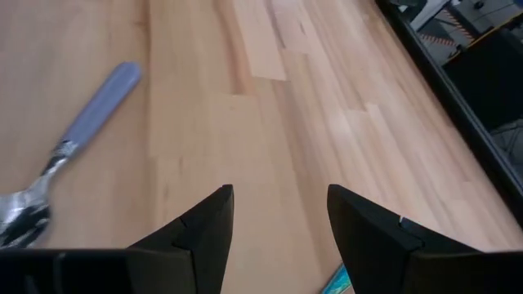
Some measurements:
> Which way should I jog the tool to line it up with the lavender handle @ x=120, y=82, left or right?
Left.
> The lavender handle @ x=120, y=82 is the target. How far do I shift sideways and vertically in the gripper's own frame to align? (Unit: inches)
Left 4.6 inches; up 1.3 inches.
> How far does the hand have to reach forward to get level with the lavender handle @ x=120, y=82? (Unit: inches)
Around 4.2 inches.
